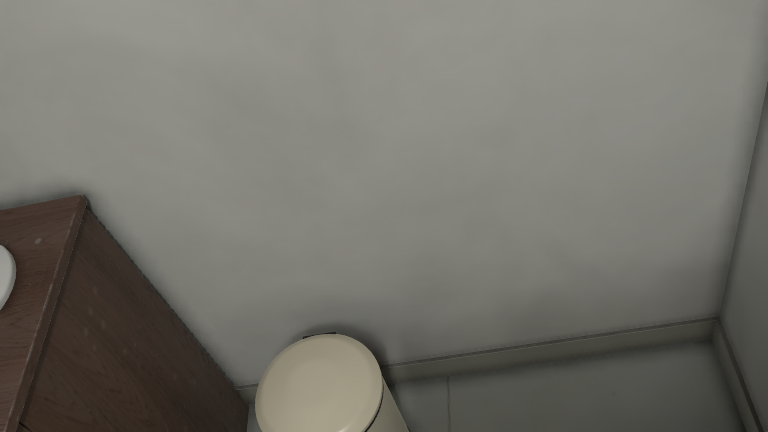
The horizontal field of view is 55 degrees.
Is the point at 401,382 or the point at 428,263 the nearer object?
the point at 428,263

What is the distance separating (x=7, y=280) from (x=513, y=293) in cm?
92.8

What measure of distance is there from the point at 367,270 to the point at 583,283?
44.2 centimetres

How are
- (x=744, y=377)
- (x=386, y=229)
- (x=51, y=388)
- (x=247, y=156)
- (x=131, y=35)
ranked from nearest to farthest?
(x=131, y=35), (x=51, y=388), (x=247, y=156), (x=386, y=229), (x=744, y=377)

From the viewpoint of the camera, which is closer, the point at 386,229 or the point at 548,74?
the point at 548,74

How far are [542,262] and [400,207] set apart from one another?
0.329 metres

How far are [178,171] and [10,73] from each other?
0.934 ft

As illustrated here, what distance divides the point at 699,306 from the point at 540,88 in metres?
0.747

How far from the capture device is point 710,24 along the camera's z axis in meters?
1.031

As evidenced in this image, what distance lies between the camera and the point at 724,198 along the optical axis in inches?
51.64

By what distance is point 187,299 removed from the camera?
149.3cm

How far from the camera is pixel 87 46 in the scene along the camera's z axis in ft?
3.363

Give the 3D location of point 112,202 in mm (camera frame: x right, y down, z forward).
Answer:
(-467, -23, 1268)

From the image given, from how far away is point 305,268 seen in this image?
1.427 m

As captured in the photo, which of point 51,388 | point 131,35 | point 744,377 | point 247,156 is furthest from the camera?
point 744,377

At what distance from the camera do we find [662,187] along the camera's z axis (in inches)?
50.56

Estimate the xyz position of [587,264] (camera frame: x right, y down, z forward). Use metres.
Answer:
(0.399, 0.095, 1.447)

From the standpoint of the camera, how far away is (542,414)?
5.374 ft

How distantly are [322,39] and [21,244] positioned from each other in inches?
23.38

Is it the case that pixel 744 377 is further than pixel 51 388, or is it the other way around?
pixel 744 377

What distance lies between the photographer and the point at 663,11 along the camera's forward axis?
1012 millimetres

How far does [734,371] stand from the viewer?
1526 mm

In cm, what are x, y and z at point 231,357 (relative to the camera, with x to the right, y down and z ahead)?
(-34.5, 32.0, 167.1)
